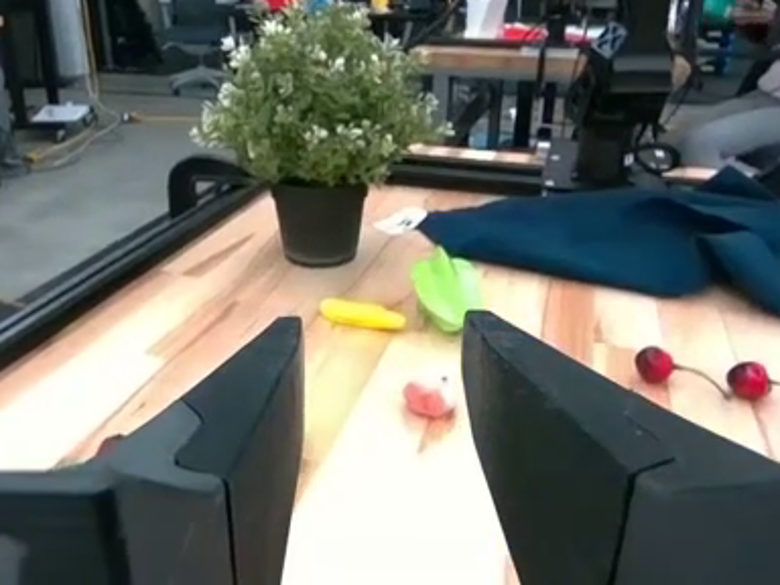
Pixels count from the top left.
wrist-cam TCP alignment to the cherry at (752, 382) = 24.4 centimeters right; 16.1 centimeters down.
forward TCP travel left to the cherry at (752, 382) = 23.4 centimeters.
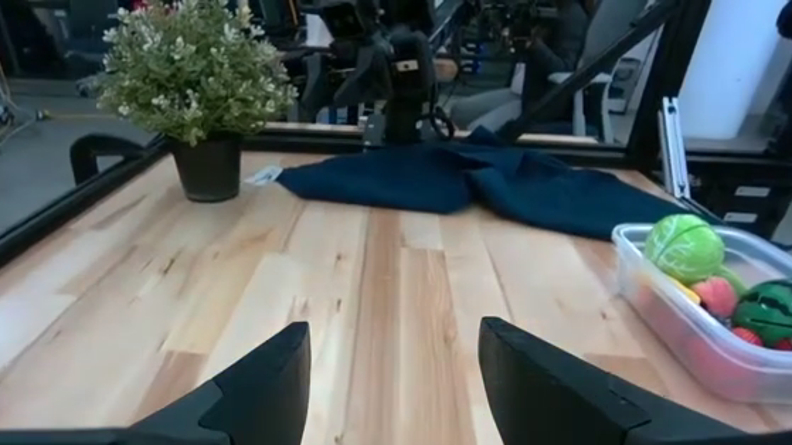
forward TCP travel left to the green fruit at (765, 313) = 17.4 centimeters.
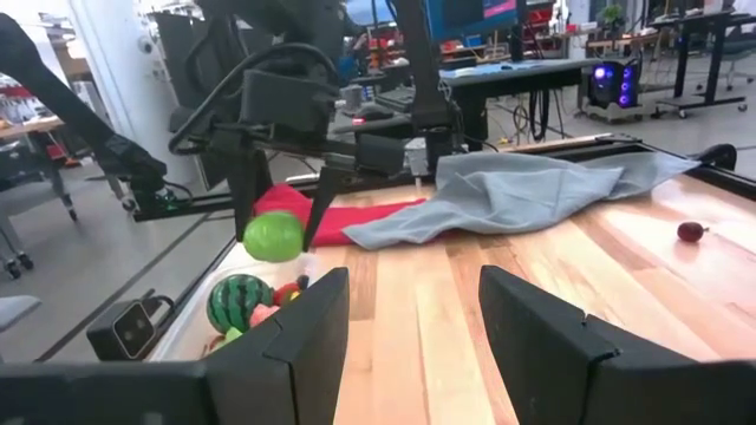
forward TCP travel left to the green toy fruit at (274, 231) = 17.9 centimeters.
